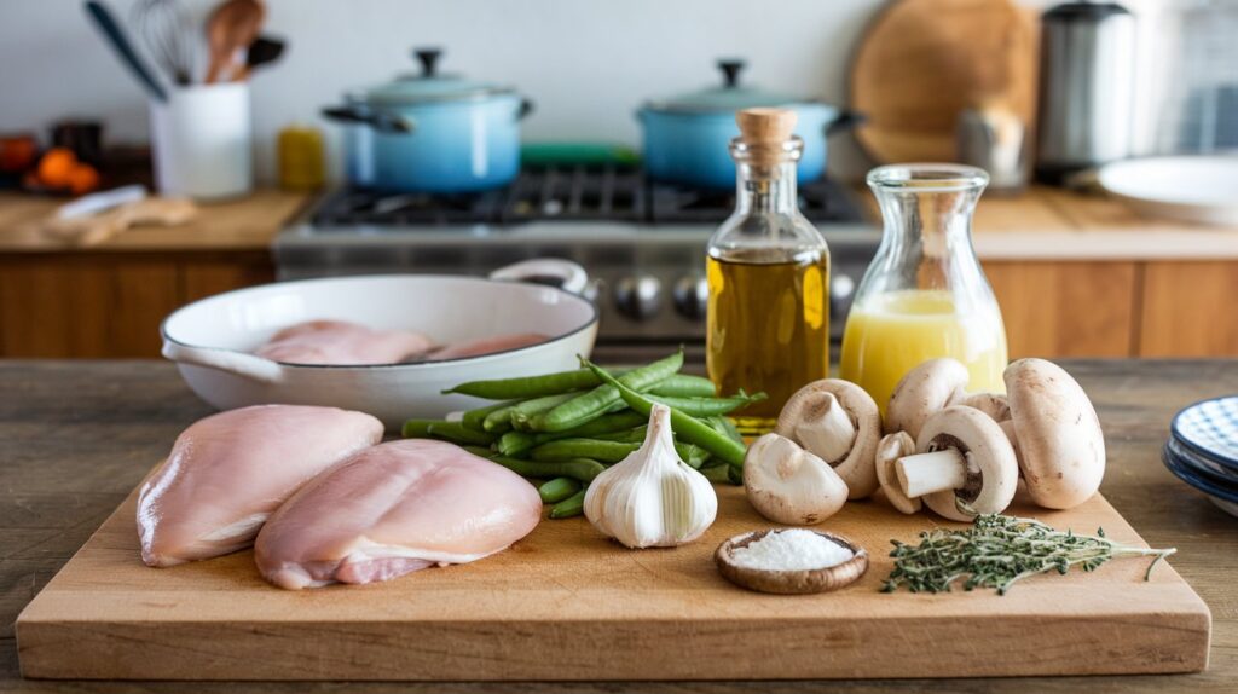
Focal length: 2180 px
the fresh thyme sprig located at column 1000, row 555/the glass oil bottle located at column 768, row 277 farther from lens: The glass oil bottle.
the green bean located at column 530, row 385 camera depth: 1.198 m.
the raw chicken breast located at column 395, row 516 observed depth: 1.049 m.
estimated width of the green bean located at column 530, row 385: 0.012 m.
true length of the fresh thyme sprig located at column 1000, row 555: 0.134 m.
